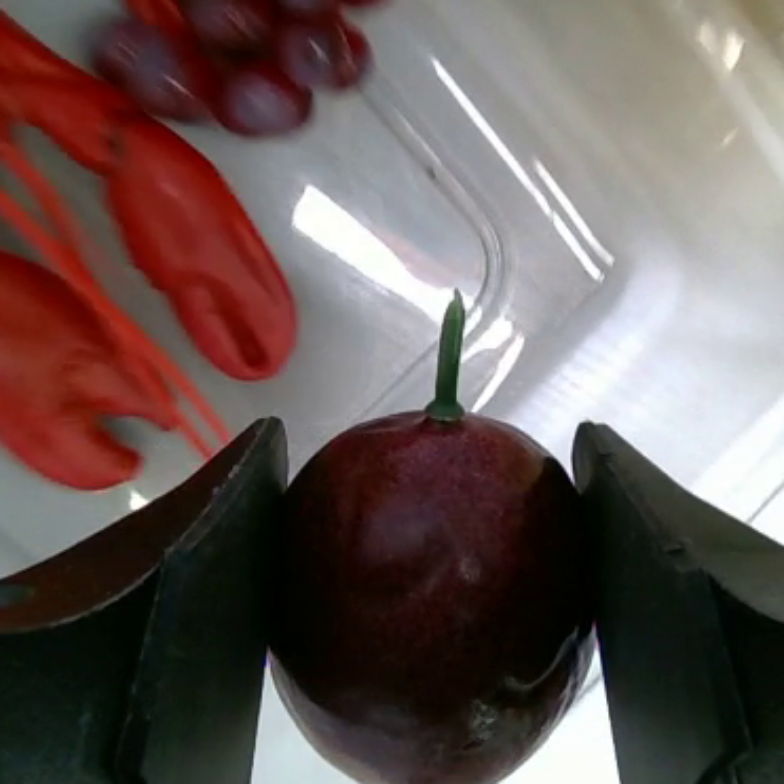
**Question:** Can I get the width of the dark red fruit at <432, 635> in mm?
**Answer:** 53 mm

